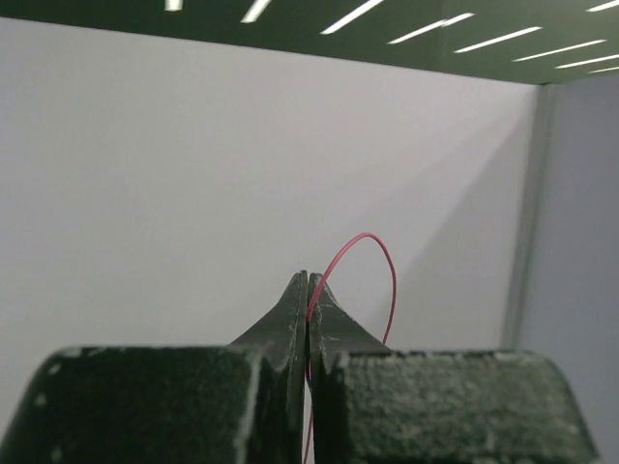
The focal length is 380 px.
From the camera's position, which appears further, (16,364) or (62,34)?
(16,364)

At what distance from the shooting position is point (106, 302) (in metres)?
0.635

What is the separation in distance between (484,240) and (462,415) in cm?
99.2

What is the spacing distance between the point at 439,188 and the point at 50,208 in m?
0.744

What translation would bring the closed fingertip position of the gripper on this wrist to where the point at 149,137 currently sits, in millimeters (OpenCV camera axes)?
(-265, -177, 464)

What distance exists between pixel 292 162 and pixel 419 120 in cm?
29.5

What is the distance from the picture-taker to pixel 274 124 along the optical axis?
68.1 centimetres

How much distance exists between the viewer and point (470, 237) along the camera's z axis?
0.914m

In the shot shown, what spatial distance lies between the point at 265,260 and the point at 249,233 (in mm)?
63

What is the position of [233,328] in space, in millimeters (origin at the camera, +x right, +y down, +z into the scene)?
(-153, 180, 730)

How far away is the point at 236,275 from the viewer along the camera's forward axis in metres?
0.712

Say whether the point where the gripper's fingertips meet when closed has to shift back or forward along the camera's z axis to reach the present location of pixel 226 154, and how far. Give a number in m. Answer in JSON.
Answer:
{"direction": "forward", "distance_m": 0.512}

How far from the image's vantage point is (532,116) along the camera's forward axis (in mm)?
912

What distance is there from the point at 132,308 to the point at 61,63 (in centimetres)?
39.9

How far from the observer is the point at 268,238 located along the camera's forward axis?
0.720m

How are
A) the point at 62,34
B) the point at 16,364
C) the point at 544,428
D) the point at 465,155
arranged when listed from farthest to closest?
1. the point at 465,155
2. the point at 16,364
3. the point at 62,34
4. the point at 544,428

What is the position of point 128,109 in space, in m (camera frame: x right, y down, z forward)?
(-0.293, -0.199, 0.594)

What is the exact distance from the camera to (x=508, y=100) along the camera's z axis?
0.874 metres

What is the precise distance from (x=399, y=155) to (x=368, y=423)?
0.802 m

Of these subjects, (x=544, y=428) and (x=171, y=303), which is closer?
(x=544, y=428)

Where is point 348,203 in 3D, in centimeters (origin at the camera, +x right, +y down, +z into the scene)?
(7.3, -6.4, 76.9)

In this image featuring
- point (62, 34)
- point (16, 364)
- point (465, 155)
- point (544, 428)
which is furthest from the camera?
point (465, 155)

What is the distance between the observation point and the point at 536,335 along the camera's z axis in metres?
0.960

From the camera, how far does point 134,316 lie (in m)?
0.657

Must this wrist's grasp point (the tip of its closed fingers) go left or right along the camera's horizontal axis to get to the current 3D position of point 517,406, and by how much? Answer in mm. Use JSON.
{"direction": "right", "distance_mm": 19}

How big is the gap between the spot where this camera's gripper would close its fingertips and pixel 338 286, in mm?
657
